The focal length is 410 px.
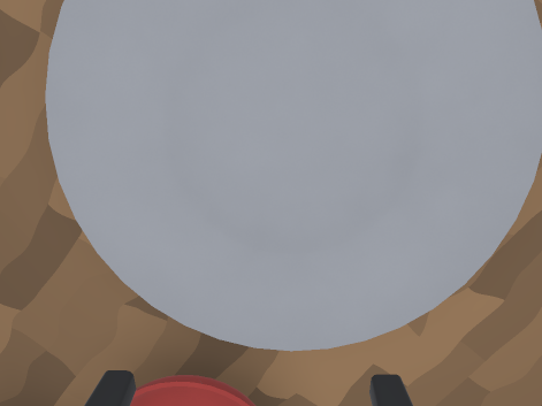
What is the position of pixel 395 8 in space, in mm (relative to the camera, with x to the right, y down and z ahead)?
(54, -85, 180)

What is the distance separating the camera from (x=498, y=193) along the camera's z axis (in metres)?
0.19

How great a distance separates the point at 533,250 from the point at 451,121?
0.287 ft

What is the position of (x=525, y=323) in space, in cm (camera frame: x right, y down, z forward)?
(14.3, 6.8, 22.9)

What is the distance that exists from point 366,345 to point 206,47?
18.2 centimetres

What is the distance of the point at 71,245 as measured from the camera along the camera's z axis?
225 mm

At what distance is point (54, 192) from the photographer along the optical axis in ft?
0.71

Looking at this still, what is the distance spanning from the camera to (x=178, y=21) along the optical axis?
0.18 metres

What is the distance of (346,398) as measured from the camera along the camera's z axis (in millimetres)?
247

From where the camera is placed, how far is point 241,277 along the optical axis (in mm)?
216

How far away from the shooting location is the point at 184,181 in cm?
20.8

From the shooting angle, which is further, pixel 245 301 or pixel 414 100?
pixel 245 301

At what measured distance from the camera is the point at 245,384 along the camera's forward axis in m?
0.25

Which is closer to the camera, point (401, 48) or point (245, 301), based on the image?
point (401, 48)

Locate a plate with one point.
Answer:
(296, 147)

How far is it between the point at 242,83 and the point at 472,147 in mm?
112

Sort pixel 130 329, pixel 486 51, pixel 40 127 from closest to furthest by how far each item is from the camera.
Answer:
pixel 486 51 → pixel 40 127 → pixel 130 329

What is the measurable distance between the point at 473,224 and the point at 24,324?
9.95 inches
